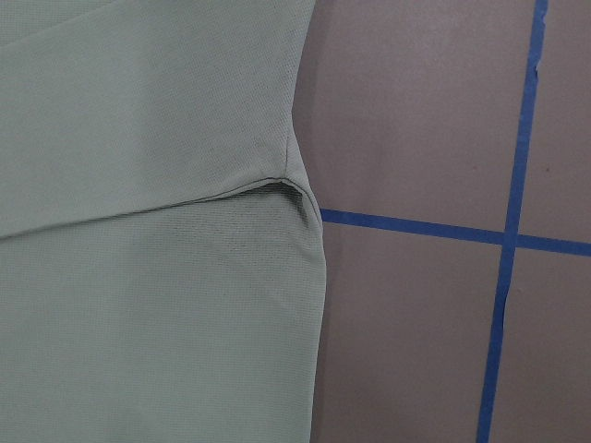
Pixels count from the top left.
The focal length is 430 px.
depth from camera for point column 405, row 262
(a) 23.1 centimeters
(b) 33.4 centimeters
b
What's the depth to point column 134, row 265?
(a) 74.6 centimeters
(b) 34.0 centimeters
b
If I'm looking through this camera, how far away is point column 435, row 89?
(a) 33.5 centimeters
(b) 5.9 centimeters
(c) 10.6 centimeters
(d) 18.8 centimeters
a
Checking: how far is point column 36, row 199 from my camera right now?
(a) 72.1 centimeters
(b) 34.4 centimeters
b
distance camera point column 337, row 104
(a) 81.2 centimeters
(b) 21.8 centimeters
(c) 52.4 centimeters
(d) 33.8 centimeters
d
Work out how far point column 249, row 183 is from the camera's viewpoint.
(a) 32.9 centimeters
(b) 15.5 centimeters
a
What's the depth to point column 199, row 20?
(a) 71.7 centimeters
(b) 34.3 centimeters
b
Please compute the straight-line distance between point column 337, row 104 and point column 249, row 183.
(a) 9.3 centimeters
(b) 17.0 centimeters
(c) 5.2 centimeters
a
